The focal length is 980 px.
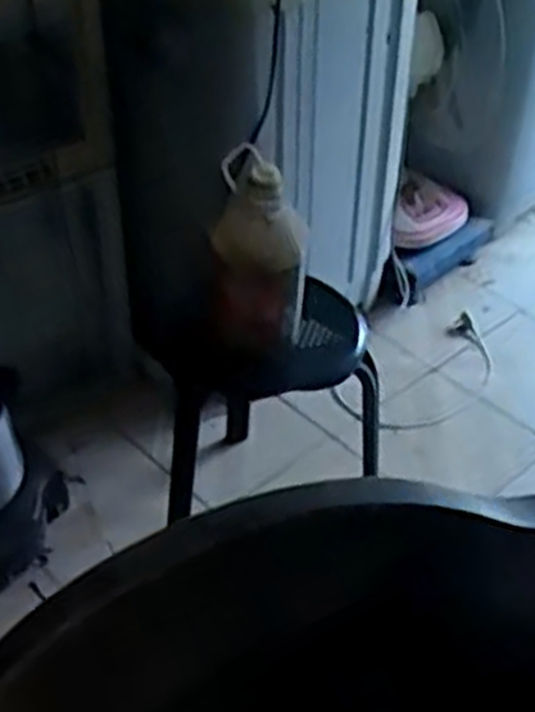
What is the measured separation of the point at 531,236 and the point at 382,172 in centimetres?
58.2

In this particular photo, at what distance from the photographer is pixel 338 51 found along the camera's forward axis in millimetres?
1471

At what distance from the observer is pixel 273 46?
4.458 feet

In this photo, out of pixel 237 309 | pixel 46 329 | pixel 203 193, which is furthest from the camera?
pixel 46 329

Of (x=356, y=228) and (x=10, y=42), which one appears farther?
(x=356, y=228)

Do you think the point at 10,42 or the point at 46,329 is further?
the point at 46,329

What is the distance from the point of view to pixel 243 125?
141.7 cm

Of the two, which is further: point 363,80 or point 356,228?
point 356,228

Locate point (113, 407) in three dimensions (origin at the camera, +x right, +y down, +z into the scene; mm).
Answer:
(-275, 92, 1752)

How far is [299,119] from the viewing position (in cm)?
150.3

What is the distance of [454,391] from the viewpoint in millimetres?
1860

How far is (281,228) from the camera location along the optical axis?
118.7 cm

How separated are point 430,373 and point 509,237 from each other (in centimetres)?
43.4

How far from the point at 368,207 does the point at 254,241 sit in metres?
0.574

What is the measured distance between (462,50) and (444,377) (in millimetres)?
571

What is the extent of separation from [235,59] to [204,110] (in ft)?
0.268

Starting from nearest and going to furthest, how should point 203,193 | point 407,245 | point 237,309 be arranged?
1. point 237,309
2. point 203,193
3. point 407,245

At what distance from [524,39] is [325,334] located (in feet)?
2.568

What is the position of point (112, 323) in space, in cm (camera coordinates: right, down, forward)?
(-26.5, -5.3, 168.8)

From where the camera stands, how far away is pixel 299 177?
1.580 m

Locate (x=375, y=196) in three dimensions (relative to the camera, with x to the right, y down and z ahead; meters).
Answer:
(0.185, -0.270, 1.740)

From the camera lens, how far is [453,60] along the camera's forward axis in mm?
1778

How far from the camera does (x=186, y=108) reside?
4.615ft
